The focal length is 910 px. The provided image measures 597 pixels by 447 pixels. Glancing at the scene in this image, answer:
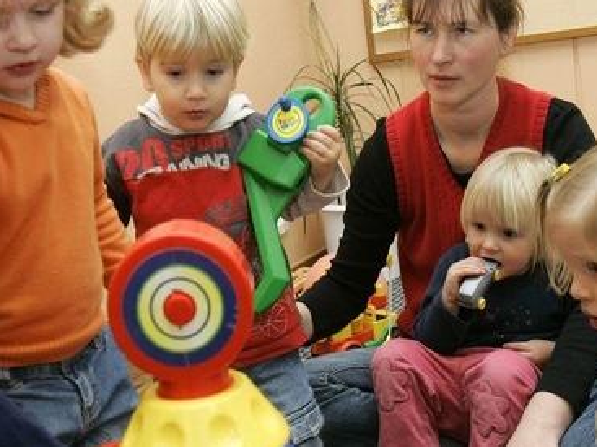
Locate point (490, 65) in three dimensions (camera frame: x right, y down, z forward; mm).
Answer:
(284, -234, 1370)

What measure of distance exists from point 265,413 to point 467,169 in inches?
32.8

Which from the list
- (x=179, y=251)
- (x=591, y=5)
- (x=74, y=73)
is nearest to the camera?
(x=179, y=251)

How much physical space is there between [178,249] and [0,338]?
0.37 m

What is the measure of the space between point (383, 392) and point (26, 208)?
67cm

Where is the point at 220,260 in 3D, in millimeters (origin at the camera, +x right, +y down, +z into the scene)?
(-53, 26, 617)

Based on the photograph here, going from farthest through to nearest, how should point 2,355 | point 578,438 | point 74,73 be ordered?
point 74,73
point 578,438
point 2,355

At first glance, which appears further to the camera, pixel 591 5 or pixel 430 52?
pixel 591 5

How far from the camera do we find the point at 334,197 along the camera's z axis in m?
1.22

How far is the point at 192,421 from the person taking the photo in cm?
61

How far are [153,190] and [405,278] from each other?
0.50 m

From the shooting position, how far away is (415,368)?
1.34m

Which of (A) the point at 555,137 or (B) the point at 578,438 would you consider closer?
(B) the point at 578,438

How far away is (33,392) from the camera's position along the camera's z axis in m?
0.92

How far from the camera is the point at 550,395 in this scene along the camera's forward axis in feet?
3.92

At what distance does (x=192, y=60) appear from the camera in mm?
1152

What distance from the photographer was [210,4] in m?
1.15

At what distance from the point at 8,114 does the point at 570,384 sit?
30.8 inches

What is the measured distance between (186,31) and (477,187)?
470mm

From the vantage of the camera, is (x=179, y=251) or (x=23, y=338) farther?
(x=23, y=338)

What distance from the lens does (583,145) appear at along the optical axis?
139 centimetres

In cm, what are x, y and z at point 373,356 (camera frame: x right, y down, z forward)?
(12, 21, 143)

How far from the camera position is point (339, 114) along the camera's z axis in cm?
250
